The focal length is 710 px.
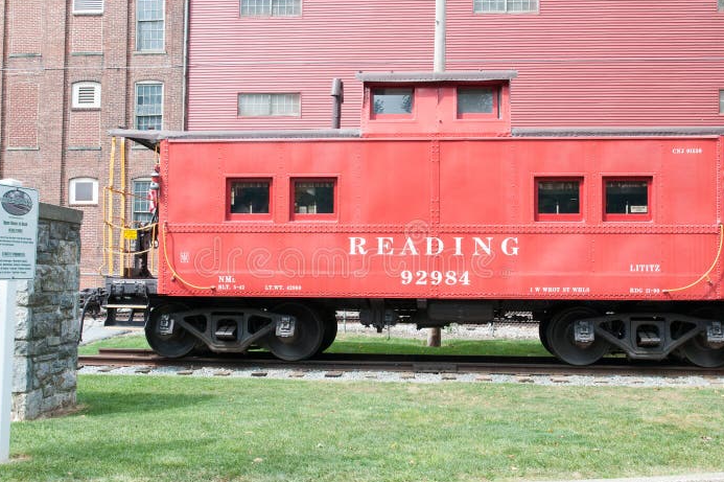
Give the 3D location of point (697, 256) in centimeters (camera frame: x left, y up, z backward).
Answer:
(-478, -22, -1016)

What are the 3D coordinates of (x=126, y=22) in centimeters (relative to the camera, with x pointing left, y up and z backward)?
(808, 750, -2427)

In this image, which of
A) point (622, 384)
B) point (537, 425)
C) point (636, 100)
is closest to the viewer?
point (537, 425)

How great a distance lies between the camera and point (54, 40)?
24.4 m

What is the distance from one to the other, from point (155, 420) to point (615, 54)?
19.2 m

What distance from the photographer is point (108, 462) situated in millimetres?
5065

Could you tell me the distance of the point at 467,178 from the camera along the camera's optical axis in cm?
1035

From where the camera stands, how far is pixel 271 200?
34.9 ft

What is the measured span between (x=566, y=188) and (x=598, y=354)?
2627mm

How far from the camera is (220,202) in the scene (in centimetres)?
1070

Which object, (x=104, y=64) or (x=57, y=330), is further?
(x=104, y=64)

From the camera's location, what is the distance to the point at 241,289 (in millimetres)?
10602

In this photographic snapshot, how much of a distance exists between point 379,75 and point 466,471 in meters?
7.16

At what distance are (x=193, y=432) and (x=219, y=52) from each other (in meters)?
18.7

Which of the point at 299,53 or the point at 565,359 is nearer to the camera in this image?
the point at 565,359

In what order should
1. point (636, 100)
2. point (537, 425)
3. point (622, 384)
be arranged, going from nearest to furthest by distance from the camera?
point (537, 425), point (622, 384), point (636, 100)

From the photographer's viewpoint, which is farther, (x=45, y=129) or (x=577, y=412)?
(x=45, y=129)

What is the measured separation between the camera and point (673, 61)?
21.4 meters

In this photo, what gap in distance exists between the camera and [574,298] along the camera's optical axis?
1022 cm

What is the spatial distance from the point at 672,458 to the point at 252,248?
6.73 metres

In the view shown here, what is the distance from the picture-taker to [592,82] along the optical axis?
21523 millimetres

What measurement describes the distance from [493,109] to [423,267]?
2692 millimetres

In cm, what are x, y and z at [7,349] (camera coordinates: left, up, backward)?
(279, -86, -553)
